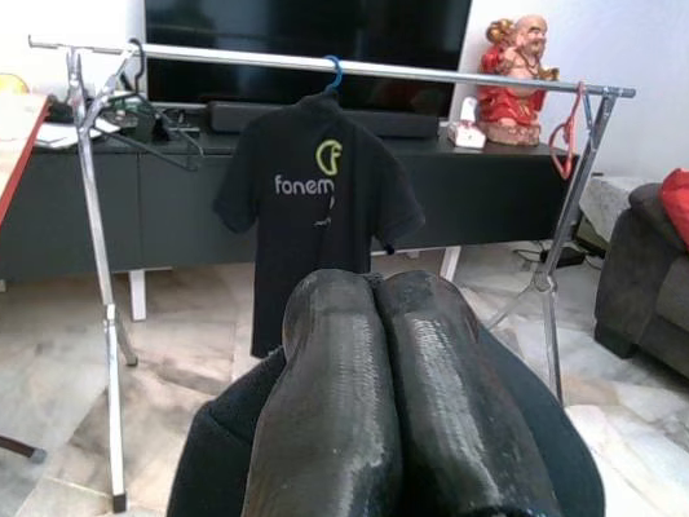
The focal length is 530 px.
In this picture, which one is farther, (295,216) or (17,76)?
(17,76)

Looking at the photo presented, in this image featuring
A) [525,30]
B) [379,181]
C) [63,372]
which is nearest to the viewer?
[379,181]

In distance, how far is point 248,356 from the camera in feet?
4.596

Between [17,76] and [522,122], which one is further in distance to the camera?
[522,122]

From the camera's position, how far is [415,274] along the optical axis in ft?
0.299

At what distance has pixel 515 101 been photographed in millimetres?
1844

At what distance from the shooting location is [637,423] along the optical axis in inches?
53.52

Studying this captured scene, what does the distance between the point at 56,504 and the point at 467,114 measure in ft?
4.944

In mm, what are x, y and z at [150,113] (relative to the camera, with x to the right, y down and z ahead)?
(-498, -373, 1329)

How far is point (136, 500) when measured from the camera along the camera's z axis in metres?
0.967

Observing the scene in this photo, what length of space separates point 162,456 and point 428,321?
113.7 cm

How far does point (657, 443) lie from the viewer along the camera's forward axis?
129.6 cm

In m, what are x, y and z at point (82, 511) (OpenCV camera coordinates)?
(-0.479, 0.461, 0.935)

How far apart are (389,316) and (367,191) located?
2.975 feet

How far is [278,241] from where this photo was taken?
3.601 feet

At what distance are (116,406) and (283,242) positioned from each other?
0.452 m

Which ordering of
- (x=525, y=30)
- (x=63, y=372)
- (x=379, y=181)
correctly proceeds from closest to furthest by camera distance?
(x=379, y=181) < (x=63, y=372) < (x=525, y=30)

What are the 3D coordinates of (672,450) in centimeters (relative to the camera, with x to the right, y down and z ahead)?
(80.4, 47.1, 128.0)

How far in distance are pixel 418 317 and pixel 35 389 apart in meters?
1.363

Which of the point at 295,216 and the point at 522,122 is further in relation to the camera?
the point at 522,122

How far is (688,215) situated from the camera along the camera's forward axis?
4.404 ft

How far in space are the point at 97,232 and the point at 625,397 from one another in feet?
4.589

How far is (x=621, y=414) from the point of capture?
4.539 feet
